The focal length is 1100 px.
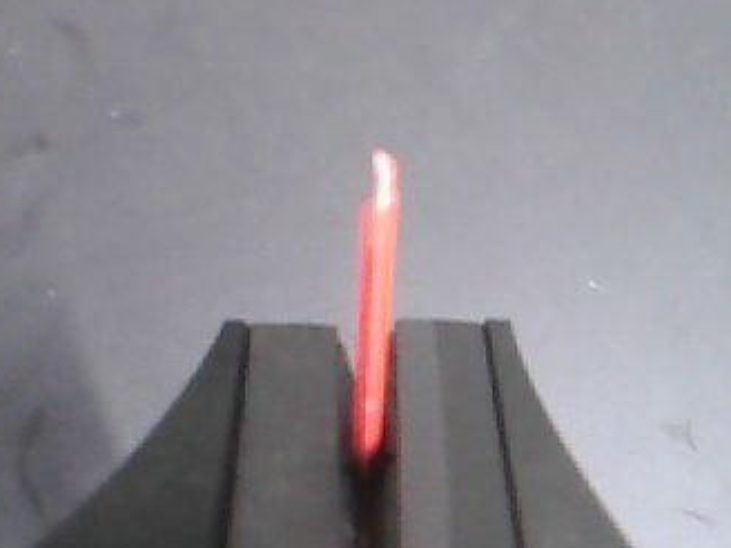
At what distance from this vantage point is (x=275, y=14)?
0.220m

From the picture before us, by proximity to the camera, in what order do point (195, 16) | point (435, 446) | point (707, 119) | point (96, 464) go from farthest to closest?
1. point (707, 119)
2. point (195, 16)
3. point (96, 464)
4. point (435, 446)

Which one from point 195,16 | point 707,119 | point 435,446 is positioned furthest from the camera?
point 707,119

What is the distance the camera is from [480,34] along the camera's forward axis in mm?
229

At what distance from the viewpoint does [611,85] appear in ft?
0.768

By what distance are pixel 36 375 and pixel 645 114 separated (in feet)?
0.438

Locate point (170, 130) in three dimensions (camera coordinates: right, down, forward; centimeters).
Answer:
(-3.7, -2.7, 20.9)

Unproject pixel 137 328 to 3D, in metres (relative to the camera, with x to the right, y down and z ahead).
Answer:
(-0.041, 0.010, 0.201)

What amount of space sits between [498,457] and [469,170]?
13.3cm

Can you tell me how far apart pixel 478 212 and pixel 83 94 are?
0.080 metres

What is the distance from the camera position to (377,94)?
0.724 feet

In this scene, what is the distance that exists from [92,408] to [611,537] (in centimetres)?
12.8

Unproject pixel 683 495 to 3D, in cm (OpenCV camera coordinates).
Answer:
(6.0, 4.2, 21.8)

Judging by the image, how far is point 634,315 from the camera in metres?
0.223

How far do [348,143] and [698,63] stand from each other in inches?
3.28

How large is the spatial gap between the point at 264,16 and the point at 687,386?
11.2cm

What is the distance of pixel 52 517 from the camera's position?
0.623ft

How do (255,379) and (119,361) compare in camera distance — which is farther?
(119,361)

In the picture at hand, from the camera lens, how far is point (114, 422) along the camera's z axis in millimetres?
197

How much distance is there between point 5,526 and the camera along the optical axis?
18.7 centimetres

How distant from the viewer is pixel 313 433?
3.80 inches

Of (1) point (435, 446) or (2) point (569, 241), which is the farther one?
(2) point (569, 241)

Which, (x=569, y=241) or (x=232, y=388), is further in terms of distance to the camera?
(x=569, y=241)
